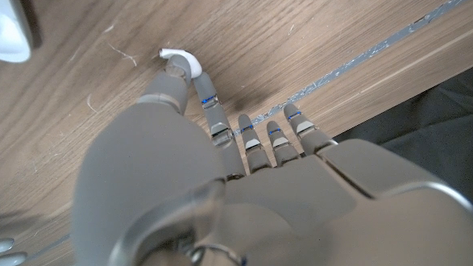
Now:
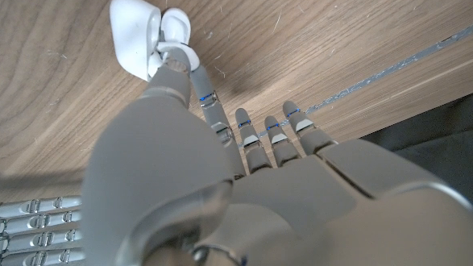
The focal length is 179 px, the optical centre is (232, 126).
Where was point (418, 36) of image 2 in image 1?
[391, 13]
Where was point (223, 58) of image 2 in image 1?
[121, 32]
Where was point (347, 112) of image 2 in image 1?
[316, 111]
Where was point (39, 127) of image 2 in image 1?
out of view
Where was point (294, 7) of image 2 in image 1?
out of view
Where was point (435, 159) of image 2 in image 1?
[405, 156]
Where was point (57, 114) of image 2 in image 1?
out of view
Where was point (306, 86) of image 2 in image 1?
[264, 80]
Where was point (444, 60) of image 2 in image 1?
[414, 48]
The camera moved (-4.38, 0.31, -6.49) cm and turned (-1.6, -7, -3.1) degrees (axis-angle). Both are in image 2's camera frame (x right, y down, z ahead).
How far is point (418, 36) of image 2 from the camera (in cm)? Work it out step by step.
Match in image 1: (391, 13)
Lens distortion: small, but non-square pixels can throw off triangulation
Depth ≈ 21.9 cm
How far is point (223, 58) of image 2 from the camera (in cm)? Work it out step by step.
Match in image 1: (121, 32)
Lens distortion: small, but non-square pixels can throw off triangulation
Depth ≈ 18.4 cm
